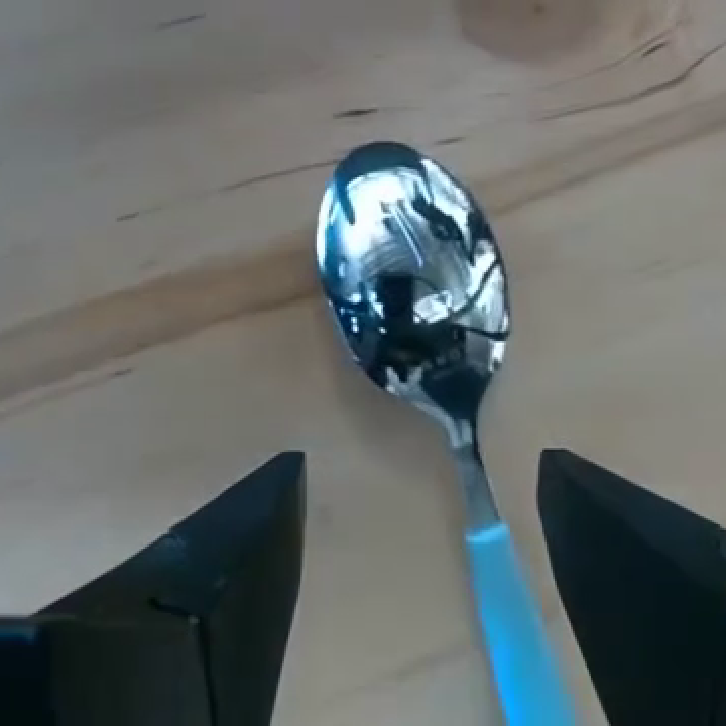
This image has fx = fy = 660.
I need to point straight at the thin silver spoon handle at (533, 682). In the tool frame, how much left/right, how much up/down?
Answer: 0.9in right, then 1.9in down.
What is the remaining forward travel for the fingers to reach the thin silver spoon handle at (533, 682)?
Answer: ~0.2in.
